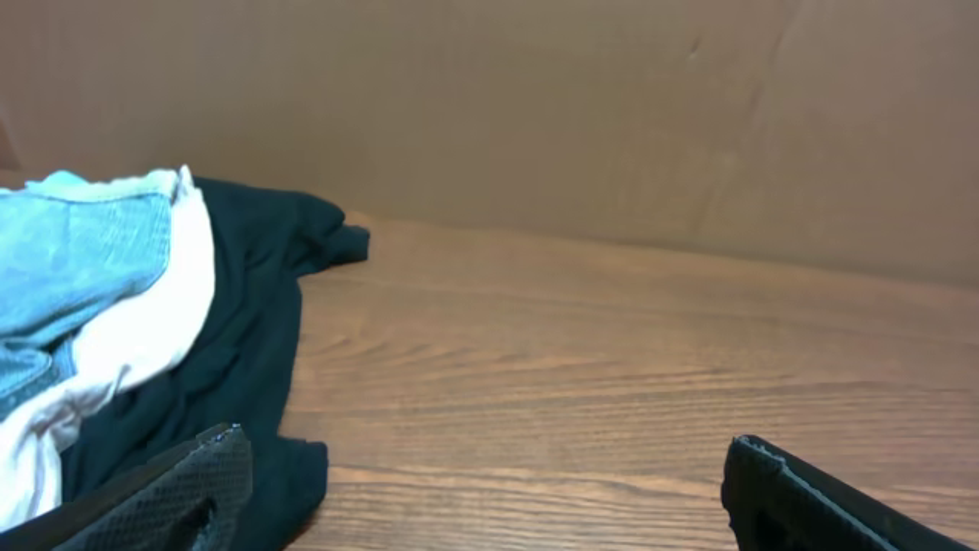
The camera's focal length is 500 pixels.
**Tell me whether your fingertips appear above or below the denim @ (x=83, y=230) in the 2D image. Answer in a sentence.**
In the 2D image, the fingertips are below the denim @ (x=83, y=230).

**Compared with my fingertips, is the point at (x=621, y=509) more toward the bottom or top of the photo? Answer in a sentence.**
The point at (x=621, y=509) is nearer the bottom of the photo than the fingertips.

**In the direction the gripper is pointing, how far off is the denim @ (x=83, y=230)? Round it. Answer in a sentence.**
Moving straight along its axis, the tool tip reaches the level of the denim @ (x=83, y=230) after 30 centimetres.

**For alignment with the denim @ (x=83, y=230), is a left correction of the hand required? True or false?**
True.

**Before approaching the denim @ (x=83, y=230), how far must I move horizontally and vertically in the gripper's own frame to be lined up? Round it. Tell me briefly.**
Shift 33 centimetres to the left and 7 centimetres down.

